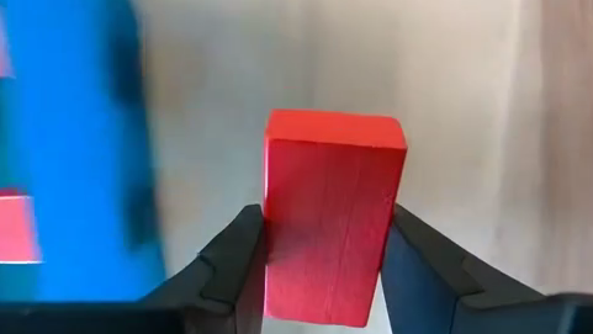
The real width of the red block @ x=334, y=152 is roughly 2.9 cm.
The red block @ x=334, y=152 appears at a camera distance of 8.2 cm.
